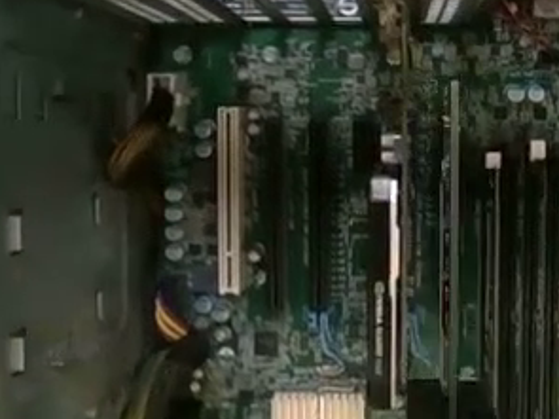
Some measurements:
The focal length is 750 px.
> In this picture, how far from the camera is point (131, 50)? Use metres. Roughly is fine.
Roughly 0.34 metres from the viewpoint.
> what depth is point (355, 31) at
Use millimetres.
I'd say 346 millimetres.
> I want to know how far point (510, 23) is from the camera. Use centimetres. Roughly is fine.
I'd estimate 33 centimetres.
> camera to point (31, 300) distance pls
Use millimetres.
260 millimetres.
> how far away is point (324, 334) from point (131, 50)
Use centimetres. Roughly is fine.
About 16 centimetres, straight-line.
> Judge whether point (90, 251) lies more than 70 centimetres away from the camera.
No.
